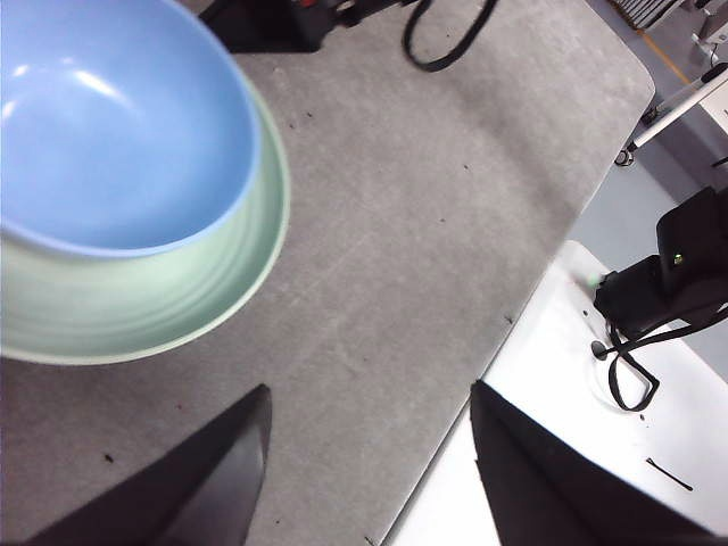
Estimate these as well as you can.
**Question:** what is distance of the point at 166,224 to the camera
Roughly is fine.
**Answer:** Approximately 27 cm.

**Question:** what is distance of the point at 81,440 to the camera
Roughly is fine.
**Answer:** Approximately 27 cm.

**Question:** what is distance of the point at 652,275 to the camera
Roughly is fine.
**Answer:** Approximately 46 cm.

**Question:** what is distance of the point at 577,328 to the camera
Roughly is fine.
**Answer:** Approximately 48 cm.

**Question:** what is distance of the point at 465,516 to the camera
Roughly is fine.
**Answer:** Approximately 35 cm.

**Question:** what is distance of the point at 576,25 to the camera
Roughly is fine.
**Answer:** Approximately 77 cm.

